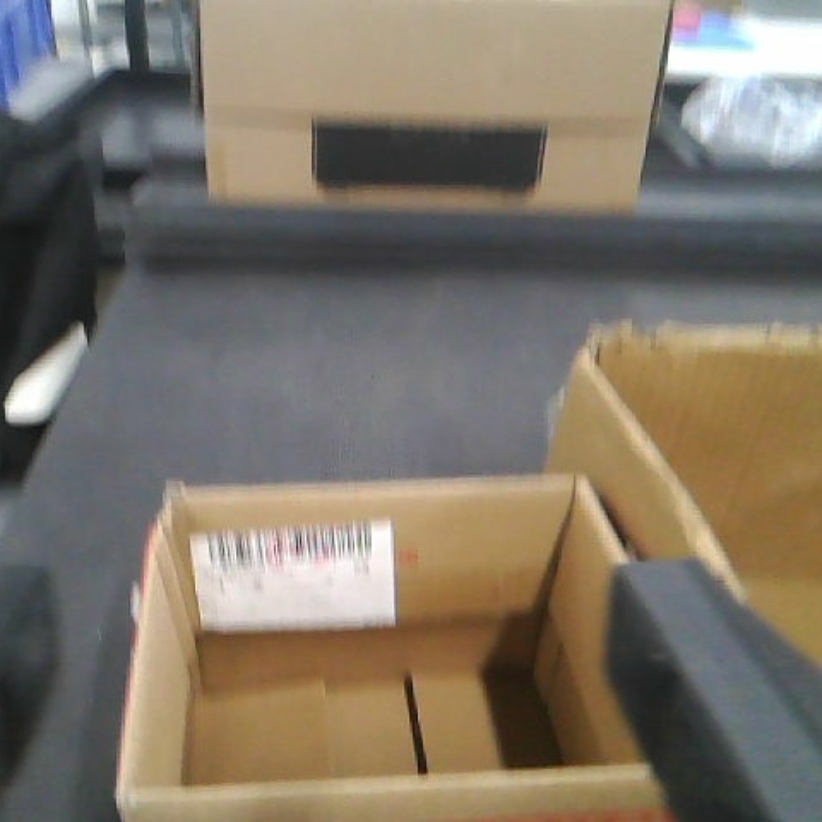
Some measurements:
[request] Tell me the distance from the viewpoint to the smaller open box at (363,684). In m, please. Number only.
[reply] 0.483
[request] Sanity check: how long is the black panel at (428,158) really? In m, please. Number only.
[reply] 0.240
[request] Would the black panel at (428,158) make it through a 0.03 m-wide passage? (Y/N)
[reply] N
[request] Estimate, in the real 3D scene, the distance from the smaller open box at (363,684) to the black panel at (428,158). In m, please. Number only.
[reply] 0.570
